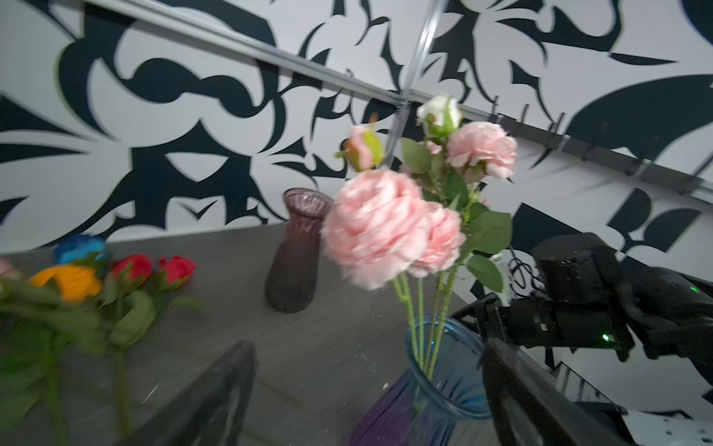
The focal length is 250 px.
lateral gap to the vase located at 290,284 = 5.4 in to the left
lateral gap to the pale pink bloom located at 377,228 = 0.3 in to the right
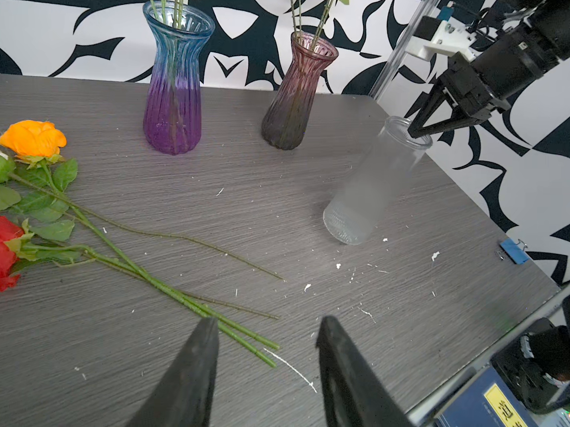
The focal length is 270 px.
lateral gap to the big leaf located at 66,172 = 11.7 in to the left
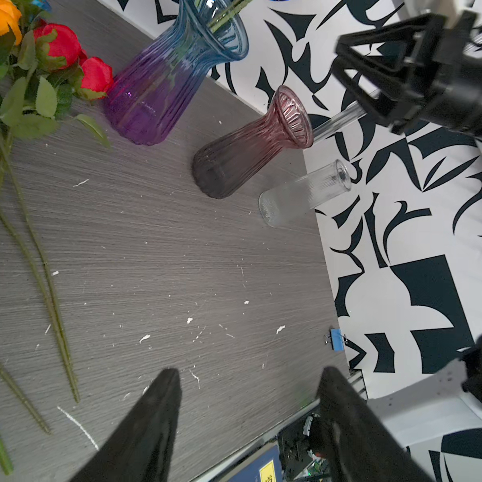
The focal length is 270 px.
lateral gap to the red rose located at 59,49 = 9.3 in to the left
